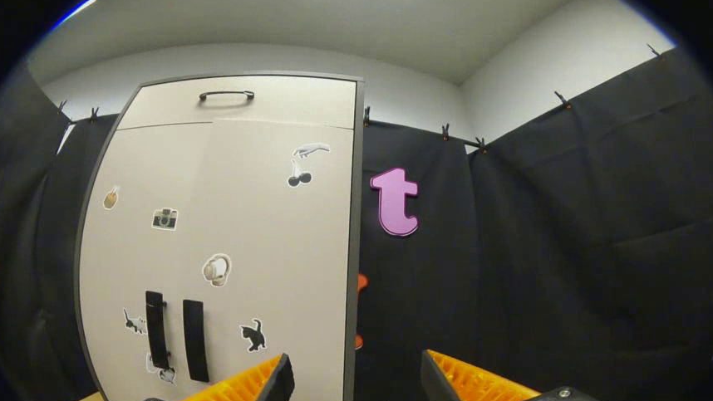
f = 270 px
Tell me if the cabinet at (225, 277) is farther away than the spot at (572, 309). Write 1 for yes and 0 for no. 0
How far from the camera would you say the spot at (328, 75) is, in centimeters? About 53.9 centimeters.
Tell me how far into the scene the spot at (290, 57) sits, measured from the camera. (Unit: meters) About 1.683 meters.
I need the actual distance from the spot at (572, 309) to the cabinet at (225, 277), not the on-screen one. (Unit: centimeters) About 92.0 centimeters.
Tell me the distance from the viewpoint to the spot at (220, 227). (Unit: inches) About 14.7 inches.
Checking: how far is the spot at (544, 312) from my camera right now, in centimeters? About 63.9 centimeters.
